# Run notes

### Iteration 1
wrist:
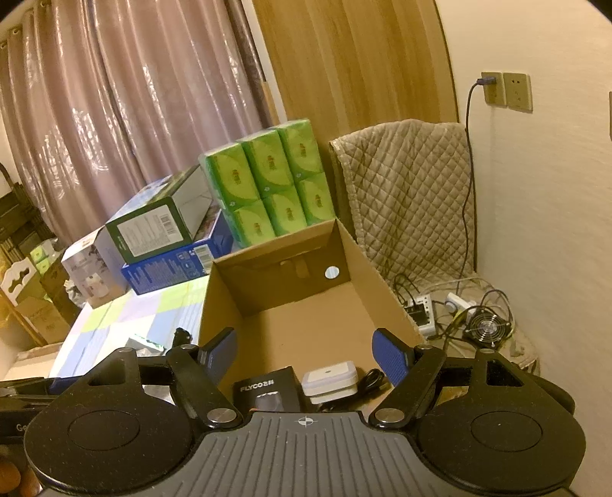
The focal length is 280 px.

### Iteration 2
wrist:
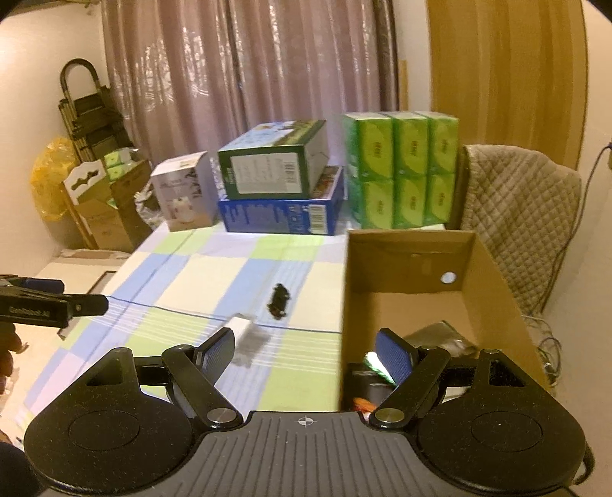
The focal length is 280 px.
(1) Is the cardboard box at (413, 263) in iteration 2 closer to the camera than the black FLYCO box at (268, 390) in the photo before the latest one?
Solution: no
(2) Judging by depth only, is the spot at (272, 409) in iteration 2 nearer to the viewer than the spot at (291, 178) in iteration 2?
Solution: yes
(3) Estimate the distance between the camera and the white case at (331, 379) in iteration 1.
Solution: 30.5 centimeters
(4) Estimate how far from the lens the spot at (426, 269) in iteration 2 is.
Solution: 45.2 centimeters
